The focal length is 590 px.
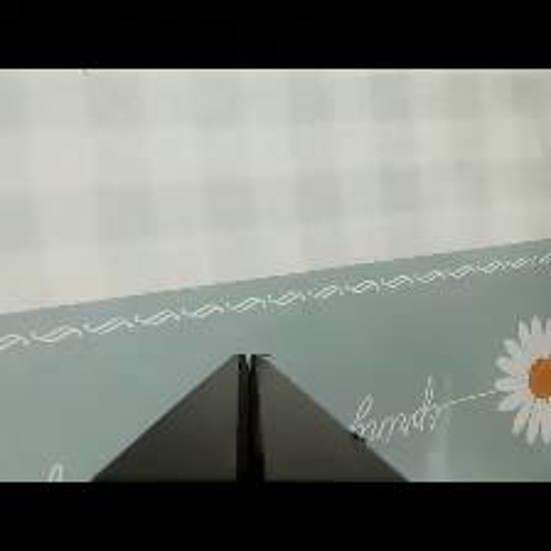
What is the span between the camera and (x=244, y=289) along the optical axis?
1.469ft

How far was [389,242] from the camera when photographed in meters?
0.497

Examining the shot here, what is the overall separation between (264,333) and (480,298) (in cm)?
21.5

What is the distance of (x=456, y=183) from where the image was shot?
1.714ft

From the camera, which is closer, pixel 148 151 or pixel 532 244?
pixel 148 151

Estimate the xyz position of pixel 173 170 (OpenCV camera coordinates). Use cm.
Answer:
(-6.0, -8.2, 42.6)

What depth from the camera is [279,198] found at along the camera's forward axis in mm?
458

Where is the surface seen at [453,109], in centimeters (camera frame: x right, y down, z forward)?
(17.4, -15.5, 52.1)

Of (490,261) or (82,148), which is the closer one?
(82,148)

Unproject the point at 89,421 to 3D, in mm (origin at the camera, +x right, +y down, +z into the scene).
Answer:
(-114, 94, 405)

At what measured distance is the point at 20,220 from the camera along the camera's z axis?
1.271ft

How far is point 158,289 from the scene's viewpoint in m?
0.423

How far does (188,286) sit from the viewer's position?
16.96 inches

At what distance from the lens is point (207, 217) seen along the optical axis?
1.432 feet

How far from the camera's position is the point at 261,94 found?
0.452 meters

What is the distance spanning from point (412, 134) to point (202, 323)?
24.3 centimetres

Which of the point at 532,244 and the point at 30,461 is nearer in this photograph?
the point at 30,461

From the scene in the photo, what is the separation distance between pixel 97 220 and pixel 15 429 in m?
0.149

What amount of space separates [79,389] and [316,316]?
18.7cm

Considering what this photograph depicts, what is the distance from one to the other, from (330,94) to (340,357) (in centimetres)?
21.3

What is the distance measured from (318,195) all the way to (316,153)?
3.3 cm
